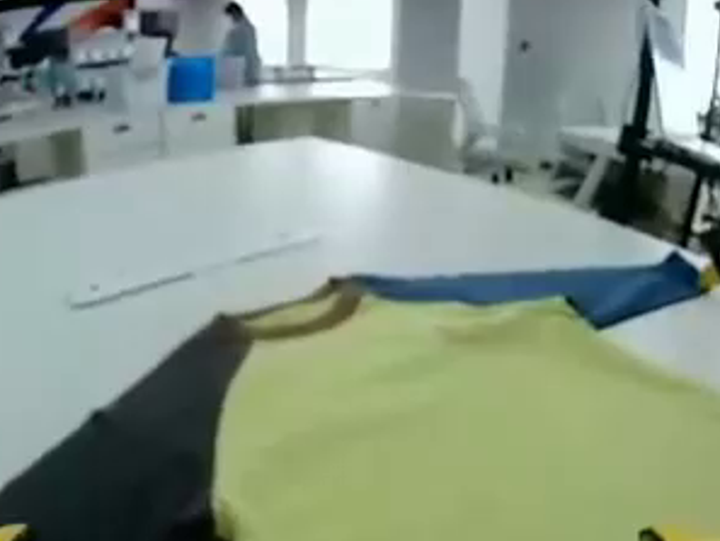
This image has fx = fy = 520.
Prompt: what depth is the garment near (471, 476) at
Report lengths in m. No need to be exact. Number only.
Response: 0.27

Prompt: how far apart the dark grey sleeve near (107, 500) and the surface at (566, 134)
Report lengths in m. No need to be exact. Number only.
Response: 2.39

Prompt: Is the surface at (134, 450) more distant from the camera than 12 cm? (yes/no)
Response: Yes

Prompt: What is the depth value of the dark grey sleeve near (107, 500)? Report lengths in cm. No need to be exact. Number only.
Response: 23

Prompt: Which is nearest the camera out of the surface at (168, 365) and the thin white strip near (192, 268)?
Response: surface at (168, 365)

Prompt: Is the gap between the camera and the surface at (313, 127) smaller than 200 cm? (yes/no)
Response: No

